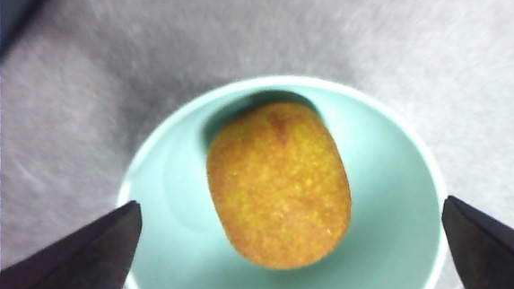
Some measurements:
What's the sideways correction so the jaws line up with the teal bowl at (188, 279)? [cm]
Left: 4.7 centimeters.
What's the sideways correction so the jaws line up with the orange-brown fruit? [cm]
Left: 0.7 centimeters.
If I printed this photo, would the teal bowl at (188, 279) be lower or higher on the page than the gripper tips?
Lower.
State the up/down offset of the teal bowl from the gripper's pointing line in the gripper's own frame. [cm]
Down: 6.0 centimeters.
